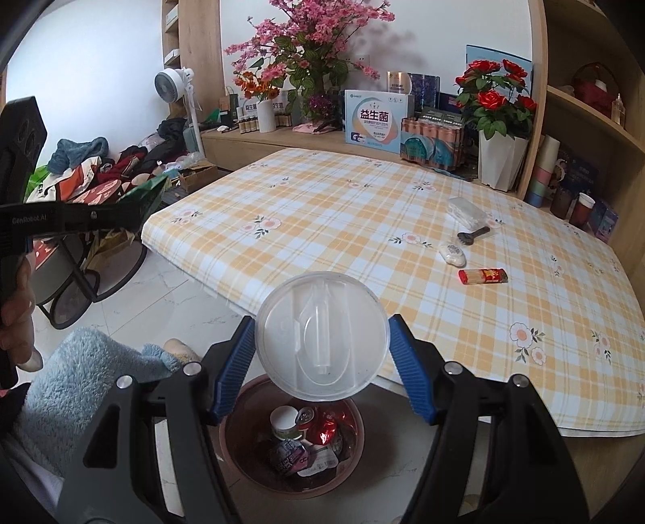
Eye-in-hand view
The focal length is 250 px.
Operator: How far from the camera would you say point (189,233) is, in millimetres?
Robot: Depth: 415 millimetres.
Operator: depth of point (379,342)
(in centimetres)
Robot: Roughly 11.5 centimetres from the viewpoint.
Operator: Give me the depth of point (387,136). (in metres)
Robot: Approximately 0.838 metres.
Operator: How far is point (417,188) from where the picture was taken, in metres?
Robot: It's 0.531 metres away.
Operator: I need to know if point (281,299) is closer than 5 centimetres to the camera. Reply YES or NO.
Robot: NO
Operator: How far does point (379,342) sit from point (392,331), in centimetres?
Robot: ~0.9 centimetres
